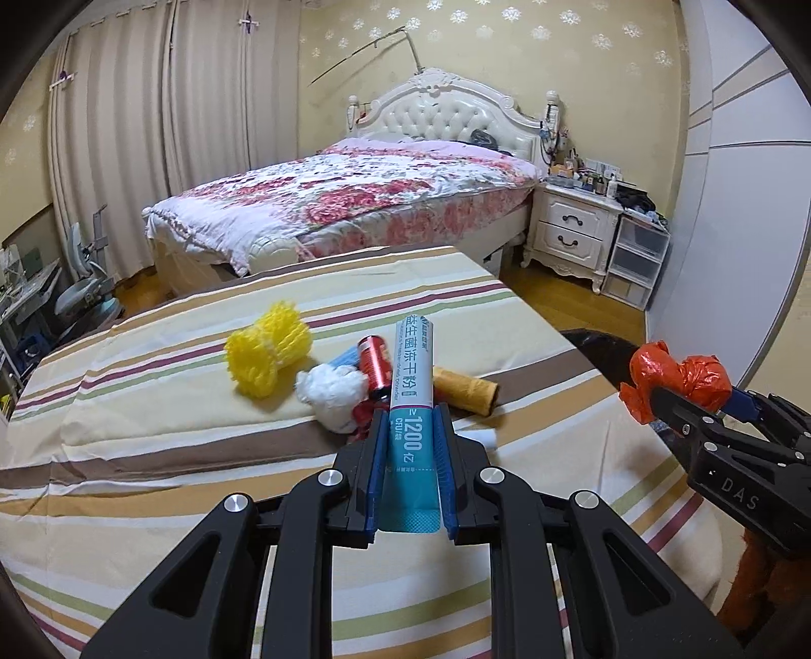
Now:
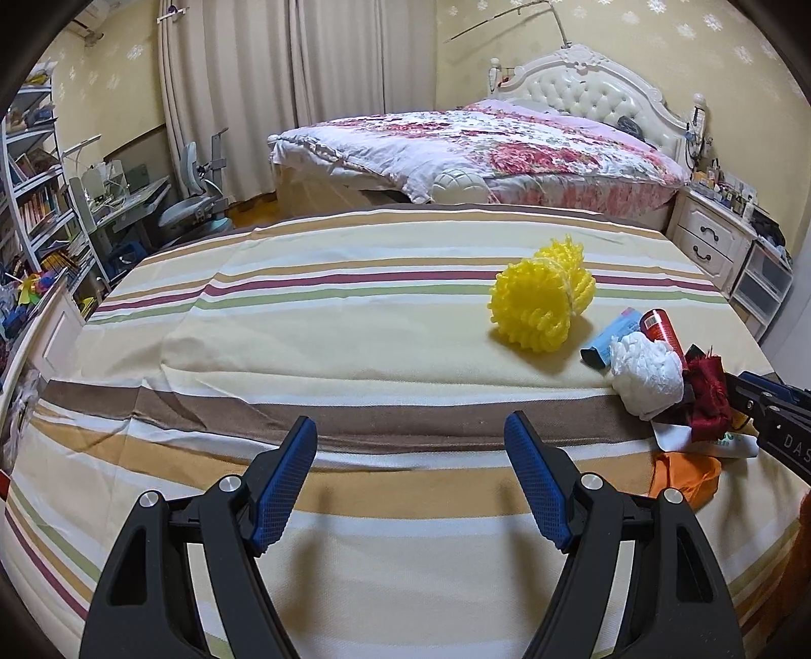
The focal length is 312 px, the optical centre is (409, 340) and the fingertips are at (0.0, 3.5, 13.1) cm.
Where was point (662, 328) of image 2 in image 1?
[373, 351]
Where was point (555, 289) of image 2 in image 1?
[253, 349]
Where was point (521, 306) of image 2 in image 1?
[239, 366]
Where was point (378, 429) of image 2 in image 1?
[166, 463]
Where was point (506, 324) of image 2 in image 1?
[240, 380]
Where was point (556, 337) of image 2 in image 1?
[262, 384]
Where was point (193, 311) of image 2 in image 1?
[75, 402]
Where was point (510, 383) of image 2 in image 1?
[242, 422]
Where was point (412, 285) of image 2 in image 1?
[198, 360]
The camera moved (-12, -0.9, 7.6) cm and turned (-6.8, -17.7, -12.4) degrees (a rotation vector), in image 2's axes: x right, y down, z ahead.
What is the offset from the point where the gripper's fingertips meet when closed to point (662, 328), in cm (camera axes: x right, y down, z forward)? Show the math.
Match in image 1: (373, 351)
Lens distortion: too large to triangulate
Estimated depth ≈ 15.2 cm
Right of the camera ≈ 16.3 cm
Down from the camera ≈ -0.8 cm
From the fingertips = (right, down, depth) - fingertips = (16.3, -0.8, 15.2) - (0.0, 3.5, 13.1) = (16.3, -4.3, 2.1) cm
Is that point where the fingertips would close? no
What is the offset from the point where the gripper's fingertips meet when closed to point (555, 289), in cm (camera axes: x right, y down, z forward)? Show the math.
Match in image 1: (253, 349)
Lens distortion: too large to triangulate
Estimated depth ≈ 15.4 cm
Right of the camera ≈ 7.9 cm
Down from the camera ≈ -2.8 cm
From the fingertips = (right, down, depth) - fingertips = (7.9, -2.8, 15.4) - (0.0, 3.5, 13.1) = (7.9, -6.3, 2.3) cm
Is that point where the fingertips would close? no
